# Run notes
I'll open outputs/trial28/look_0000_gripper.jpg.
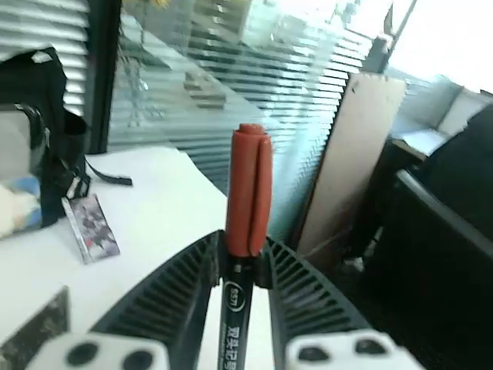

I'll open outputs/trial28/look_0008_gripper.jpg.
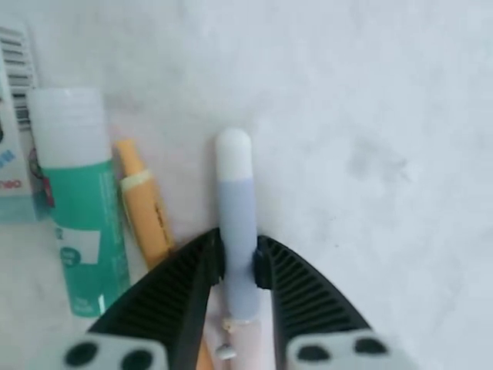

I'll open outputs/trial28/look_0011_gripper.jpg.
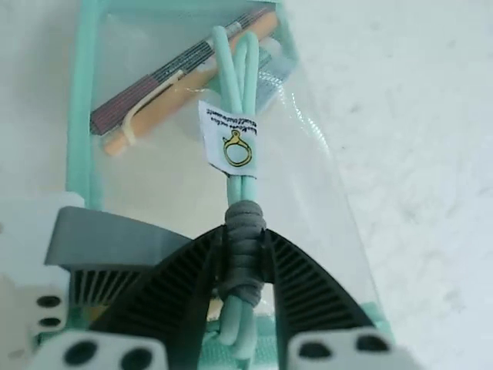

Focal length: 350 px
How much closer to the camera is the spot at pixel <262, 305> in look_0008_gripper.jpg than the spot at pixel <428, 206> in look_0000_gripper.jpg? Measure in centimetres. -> 45.4 centimeters.
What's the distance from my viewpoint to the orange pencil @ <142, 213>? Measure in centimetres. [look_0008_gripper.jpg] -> 12.4 centimeters.
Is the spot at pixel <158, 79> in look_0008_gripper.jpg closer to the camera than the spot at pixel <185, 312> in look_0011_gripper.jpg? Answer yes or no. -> No.
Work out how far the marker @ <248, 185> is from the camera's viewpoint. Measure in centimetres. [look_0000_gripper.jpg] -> 12.0 centimeters.
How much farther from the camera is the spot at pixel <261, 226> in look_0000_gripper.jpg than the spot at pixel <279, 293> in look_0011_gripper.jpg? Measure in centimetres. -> 2.6 centimeters.
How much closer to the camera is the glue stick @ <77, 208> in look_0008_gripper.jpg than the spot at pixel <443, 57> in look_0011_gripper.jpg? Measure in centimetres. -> 15.6 centimeters.
